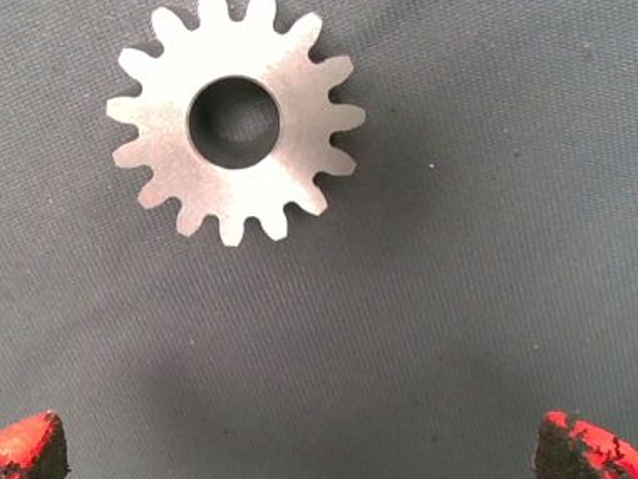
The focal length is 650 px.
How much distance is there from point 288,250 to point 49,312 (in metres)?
0.06

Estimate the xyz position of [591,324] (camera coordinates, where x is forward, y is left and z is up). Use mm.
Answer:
(150, -60, -19)

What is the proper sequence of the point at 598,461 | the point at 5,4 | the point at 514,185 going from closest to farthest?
the point at 598,461 → the point at 5,4 → the point at 514,185

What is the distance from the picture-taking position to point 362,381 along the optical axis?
14.9 centimetres

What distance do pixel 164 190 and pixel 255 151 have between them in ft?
0.06

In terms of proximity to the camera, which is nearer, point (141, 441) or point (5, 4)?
point (5, 4)

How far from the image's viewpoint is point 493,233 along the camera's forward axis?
140 mm

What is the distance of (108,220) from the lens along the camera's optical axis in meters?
0.13

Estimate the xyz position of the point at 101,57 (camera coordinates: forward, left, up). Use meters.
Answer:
(0.121, 0.041, 0.035)

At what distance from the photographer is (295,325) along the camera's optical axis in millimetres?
143

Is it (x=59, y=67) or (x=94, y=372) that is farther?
(x=94, y=372)

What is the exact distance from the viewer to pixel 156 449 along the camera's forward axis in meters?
0.15

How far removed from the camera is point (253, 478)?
0.16m

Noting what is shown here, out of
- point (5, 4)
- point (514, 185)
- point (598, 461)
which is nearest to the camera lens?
point (598, 461)

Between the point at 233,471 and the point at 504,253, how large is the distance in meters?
0.08

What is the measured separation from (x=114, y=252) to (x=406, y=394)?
74mm

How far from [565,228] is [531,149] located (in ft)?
0.06

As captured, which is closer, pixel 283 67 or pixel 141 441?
pixel 283 67

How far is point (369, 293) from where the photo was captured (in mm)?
142

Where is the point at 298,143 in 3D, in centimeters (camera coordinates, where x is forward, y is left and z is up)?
(12.5, 0.4, 1.8)

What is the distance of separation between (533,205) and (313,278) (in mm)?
48

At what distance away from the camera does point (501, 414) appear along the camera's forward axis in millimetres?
155

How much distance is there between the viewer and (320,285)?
14.1 cm
